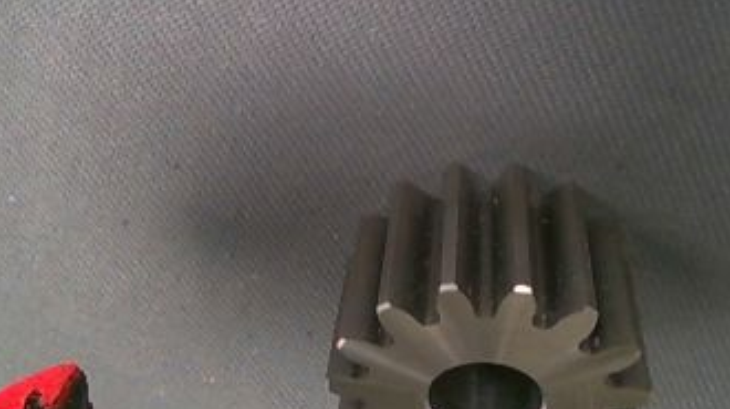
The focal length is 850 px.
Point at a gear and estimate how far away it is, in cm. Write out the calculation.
Position in the image: (487, 359)
Edge pixels: (330, 355), (634, 304)
Apparent span = √((634 − 330)² + (355 − 304)²) = 308 px
Actual span ≈ 3.9 cm
Distance from the camera = focal length × actual span ÷ apparent span = 850 × 3.9 ÷ 308 = 10.8 cm
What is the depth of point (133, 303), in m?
0.14
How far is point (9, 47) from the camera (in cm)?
11.5
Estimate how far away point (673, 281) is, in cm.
12.5
